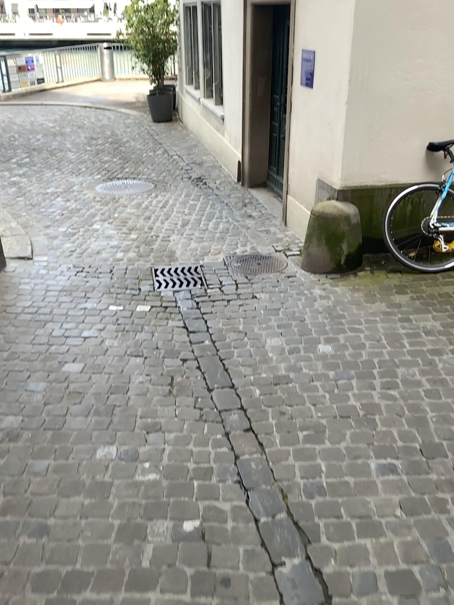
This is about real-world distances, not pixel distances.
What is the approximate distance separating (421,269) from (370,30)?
1.68 metres

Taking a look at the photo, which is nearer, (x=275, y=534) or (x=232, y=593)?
(x=232, y=593)

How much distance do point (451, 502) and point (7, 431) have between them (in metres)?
1.80

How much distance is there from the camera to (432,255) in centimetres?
436

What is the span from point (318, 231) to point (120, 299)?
1528mm

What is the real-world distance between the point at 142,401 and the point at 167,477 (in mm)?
569

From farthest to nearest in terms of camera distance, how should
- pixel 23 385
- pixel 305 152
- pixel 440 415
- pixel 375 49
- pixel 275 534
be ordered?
pixel 305 152 > pixel 375 49 > pixel 23 385 > pixel 440 415 > pixel 275 534

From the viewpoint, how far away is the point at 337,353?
3.15m

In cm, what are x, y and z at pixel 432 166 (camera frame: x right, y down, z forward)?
(157, -104, 437)

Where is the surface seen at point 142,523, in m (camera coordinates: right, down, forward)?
(-0.29, 0.76, 2.02)

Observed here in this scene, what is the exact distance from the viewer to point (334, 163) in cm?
437

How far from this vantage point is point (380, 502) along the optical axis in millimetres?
2094

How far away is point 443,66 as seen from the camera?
4.04 m

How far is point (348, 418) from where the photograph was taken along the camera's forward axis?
2592mm

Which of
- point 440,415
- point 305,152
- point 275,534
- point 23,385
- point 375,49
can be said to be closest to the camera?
point 275,534

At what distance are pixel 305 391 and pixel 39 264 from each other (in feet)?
8.61

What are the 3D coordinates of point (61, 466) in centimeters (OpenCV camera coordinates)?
(-65, 65, 229)

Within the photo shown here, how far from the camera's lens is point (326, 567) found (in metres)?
1.85

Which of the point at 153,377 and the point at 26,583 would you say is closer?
the point at 26,583

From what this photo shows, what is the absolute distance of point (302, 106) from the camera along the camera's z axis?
481 centimetres

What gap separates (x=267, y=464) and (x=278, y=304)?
1627 mm

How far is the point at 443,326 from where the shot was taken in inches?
133

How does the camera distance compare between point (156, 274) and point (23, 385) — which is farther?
point (156, 274)
